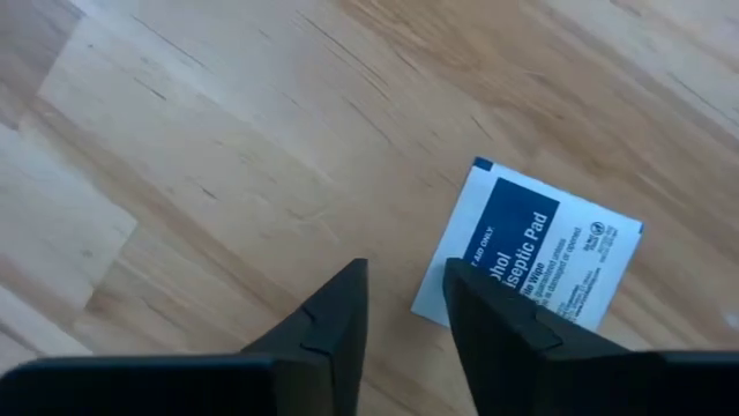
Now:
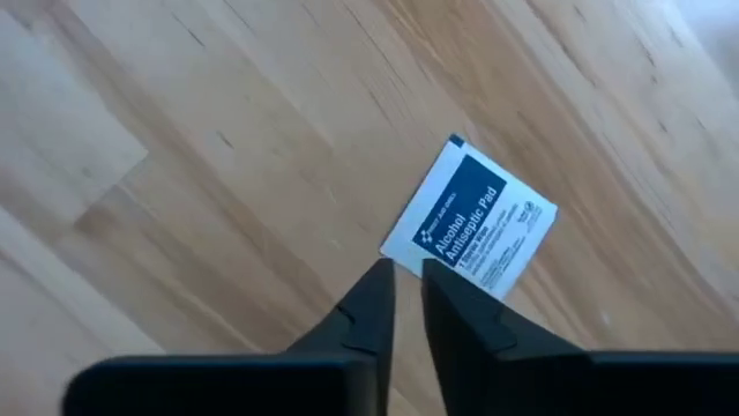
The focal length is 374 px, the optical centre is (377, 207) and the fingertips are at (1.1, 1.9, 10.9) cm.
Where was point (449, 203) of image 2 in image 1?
[486, 242]
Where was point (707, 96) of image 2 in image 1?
out of view
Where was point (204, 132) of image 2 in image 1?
[185, 188]
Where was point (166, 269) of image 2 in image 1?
[178, 338]
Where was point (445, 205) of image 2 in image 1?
[481, 244]
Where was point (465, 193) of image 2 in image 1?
[505, 226]
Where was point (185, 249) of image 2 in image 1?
[191, 314]
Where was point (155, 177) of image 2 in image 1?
[148, 244]
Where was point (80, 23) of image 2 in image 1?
[55, 110]
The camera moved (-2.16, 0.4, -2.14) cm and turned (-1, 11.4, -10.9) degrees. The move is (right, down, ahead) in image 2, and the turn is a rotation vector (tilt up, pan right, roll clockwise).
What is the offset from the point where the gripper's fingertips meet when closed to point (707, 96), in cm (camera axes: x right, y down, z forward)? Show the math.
In image 1: out of view, so can't triangulate
Depth by eye ≈ 14.8 cm
Right of the camera = (x − centre x) × depth ÷ focal length = (707 − 377) × 14.8 ÷ 374 = 13.1 cm
Down from the camera = (y − centre y) × depth ÷ focal length = (96 − 207) × 14.8 ÷ 374 = -4.4 cm
Offset = (right, down, depth) − fingertips = (13.1, -4.4, 14.8) − (1.1, 1.9, 10.9) = (12.0, -6.3, 3.9) cm
If I closed now, would that point be between the fingertips? no
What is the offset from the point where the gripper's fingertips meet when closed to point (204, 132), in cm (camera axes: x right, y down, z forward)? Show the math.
In image 1: (185, 188)
Lens distortion: small
With the camera's turn undone = (185, 188) rotated by (1, -11.4, 10.9) degrees = (88, 130)
Disparity in x = 88 − 204 = -116 px
Pixels from centre = 88 − 377 = -289 px
Depth = (focal length × move right − pixels from centre × move ahead) ÷ disparity = (374 × (-2.16) − (-289) × (-2.14)) ÷ (-116) = (-807.84 − 618.46) ÷ (-116) = -1426.3 ÷ (-116) = 12.3 cm
Right of the camera = (x − centre x) × depth ÷ focal length = (204 − 377) × 12.3 ÷ 374 = -5.7 cm
Down from the camera = (y − centre y) × depth ÷ focal length = (132 − 207) × 12.3 ÷ 374 = -2.5 cm
Offset = (right, down, depth) − fingertips = (-5.7, -2.5, 12.3) − (1.1, 1.9, 10.9) = (-6.8, -4.4, 1.4) cm
If I closed now, would that point be between the fingertips? no
